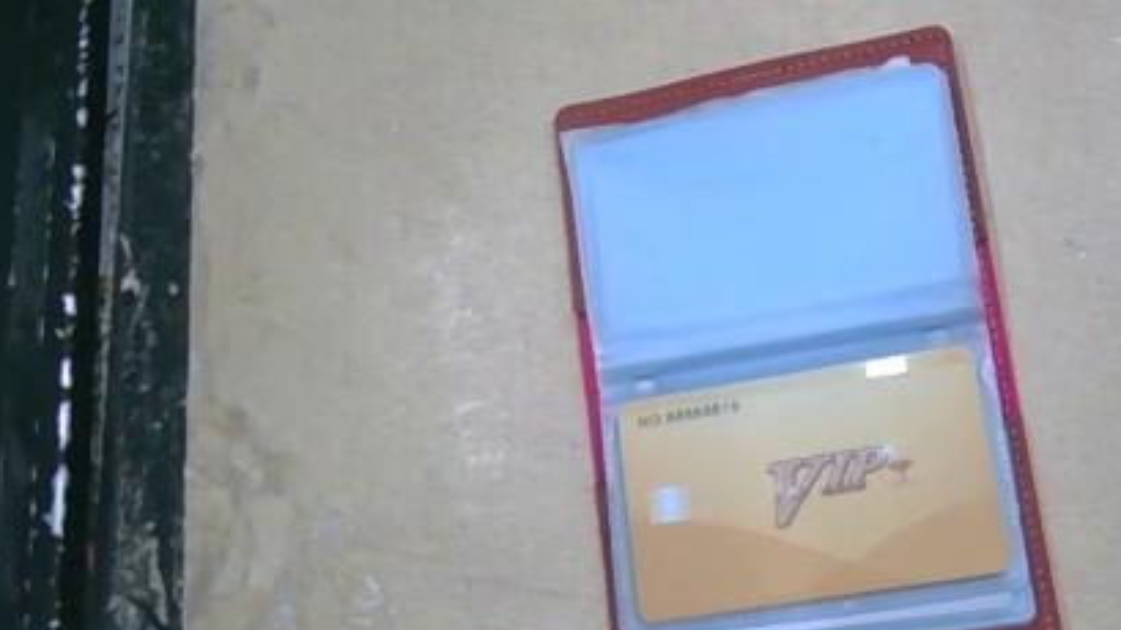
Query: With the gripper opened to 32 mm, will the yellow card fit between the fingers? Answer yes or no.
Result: No.
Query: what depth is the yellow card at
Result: 278 mm.
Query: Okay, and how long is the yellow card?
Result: 87 mm.
